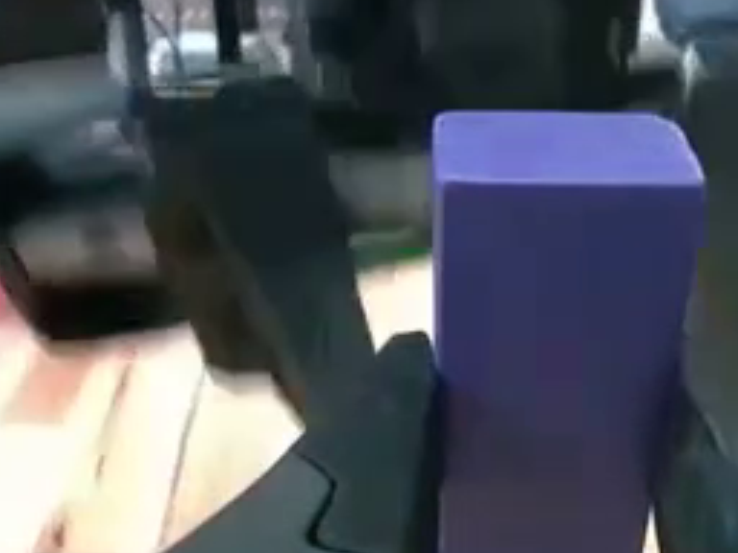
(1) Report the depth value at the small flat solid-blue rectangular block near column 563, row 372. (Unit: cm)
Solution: ~9.4 centimeters
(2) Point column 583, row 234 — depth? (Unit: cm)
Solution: ~8.7 centimeters
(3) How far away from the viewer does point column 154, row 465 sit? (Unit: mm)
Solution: ~419 millimeters
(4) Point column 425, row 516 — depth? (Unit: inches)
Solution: ~3.2 inches
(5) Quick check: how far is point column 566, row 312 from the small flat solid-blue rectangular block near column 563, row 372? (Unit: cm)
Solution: ~0.7 centimeters
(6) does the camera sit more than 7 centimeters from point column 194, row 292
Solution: Yes
